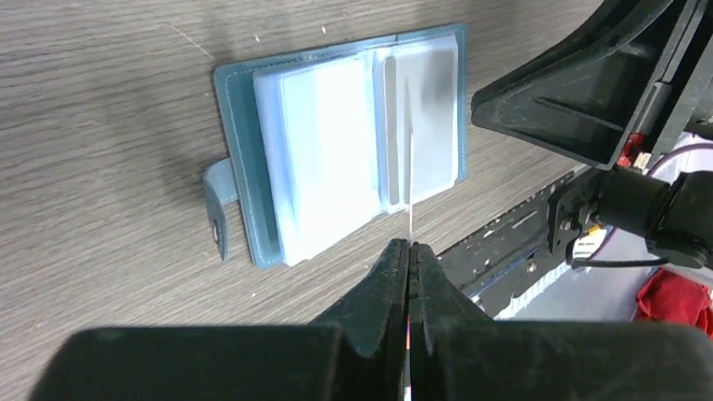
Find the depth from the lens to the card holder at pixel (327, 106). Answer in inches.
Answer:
8.8 inches
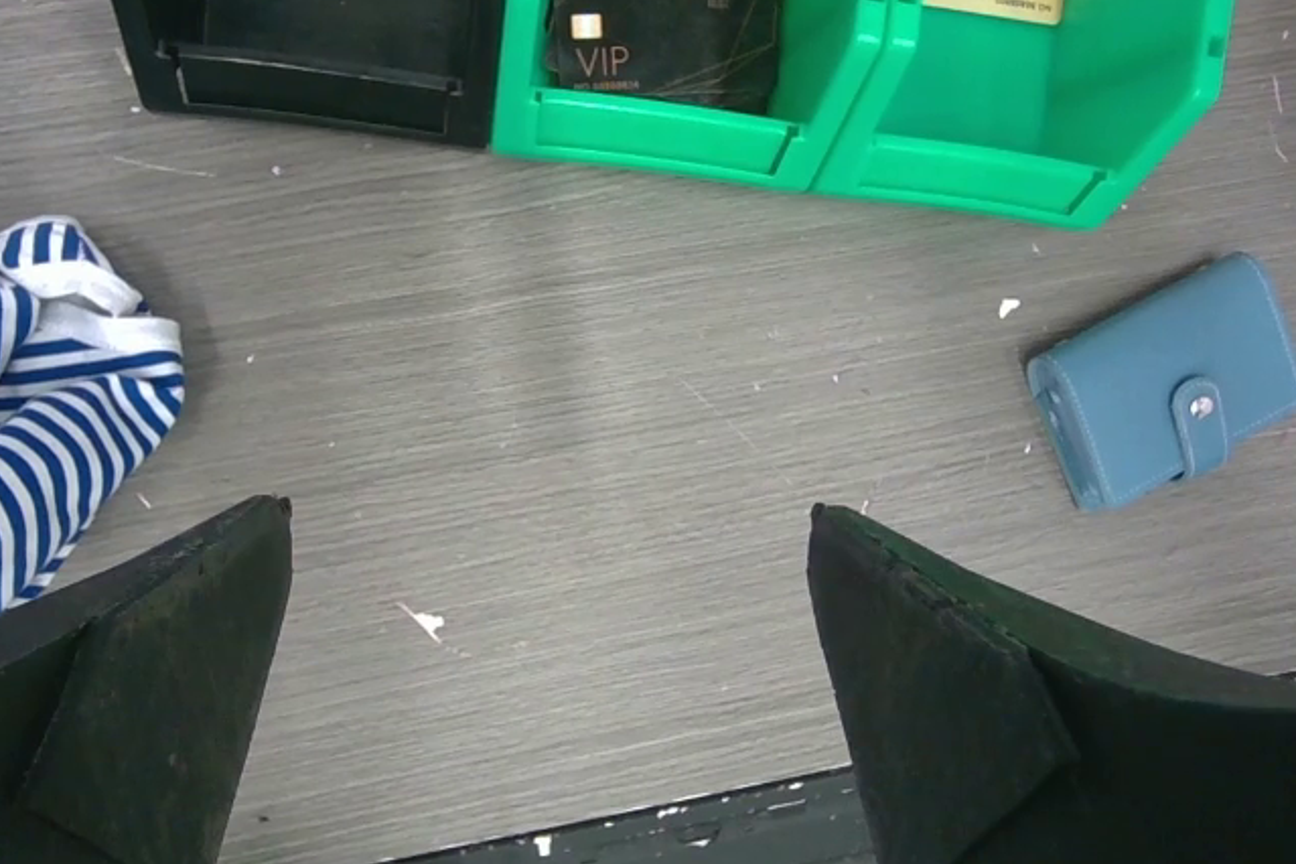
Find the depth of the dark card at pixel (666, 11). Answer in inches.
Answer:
13.1 inches
